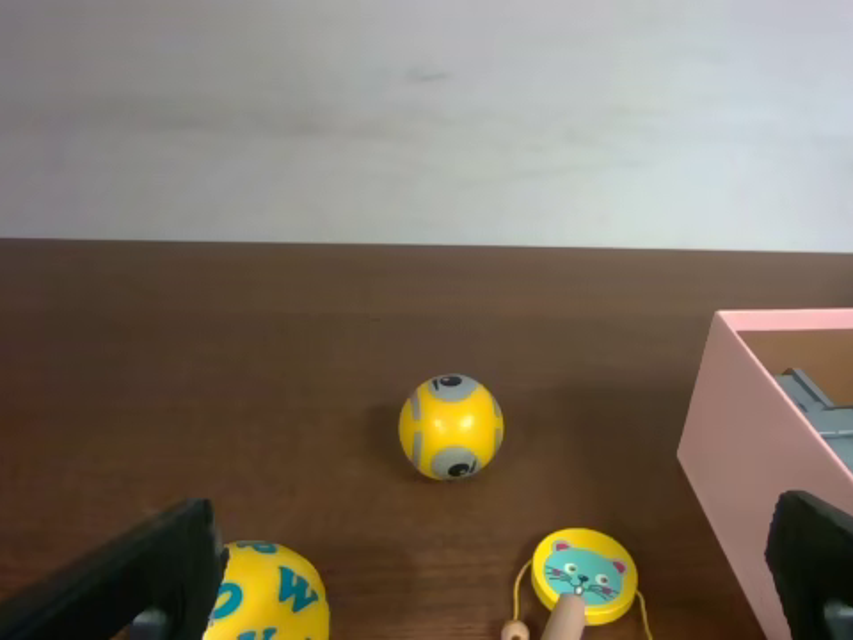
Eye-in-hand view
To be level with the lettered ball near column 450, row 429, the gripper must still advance 17.8 cm.
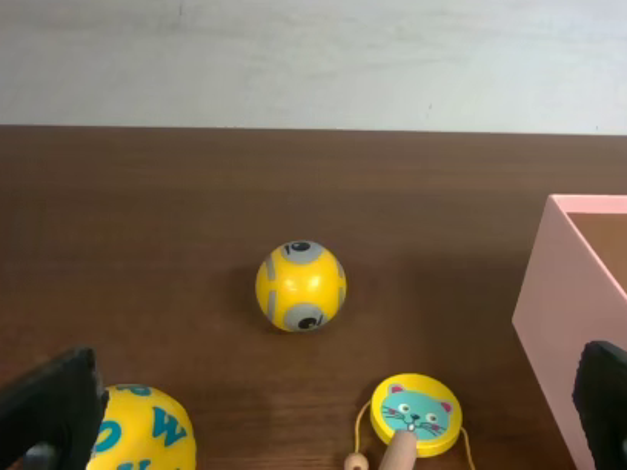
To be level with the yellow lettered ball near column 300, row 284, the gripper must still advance 17.9 cm.
